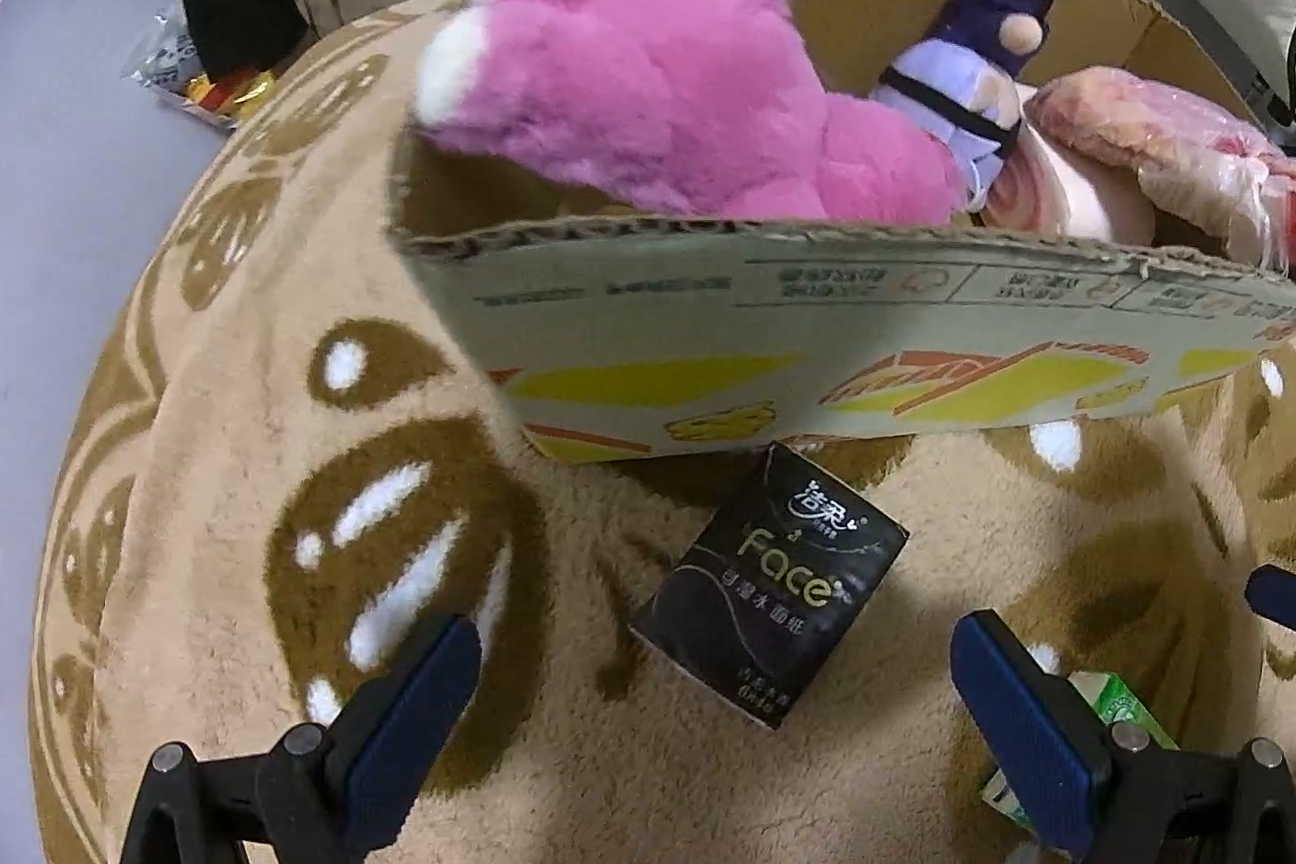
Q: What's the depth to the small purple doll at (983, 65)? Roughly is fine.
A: 0.13m
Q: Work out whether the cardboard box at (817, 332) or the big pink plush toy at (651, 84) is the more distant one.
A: The cardboard box
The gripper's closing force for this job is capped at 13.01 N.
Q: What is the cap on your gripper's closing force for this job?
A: My closing force is capped at 13.01 N.
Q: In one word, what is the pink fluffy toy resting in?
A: Box
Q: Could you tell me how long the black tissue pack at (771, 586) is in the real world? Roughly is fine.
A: 0.07m
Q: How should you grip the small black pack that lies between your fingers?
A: Close gently on its sides so the soft pack isn't crushed.
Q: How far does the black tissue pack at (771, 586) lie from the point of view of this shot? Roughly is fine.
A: 0.14m
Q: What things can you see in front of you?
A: Open carton, pink plush, purple doll, black pack, green pack, patterned blanket
